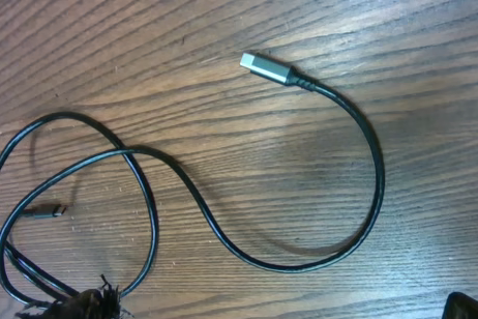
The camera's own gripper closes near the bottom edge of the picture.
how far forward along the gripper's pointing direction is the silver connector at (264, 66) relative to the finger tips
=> About 12.0 centimetres
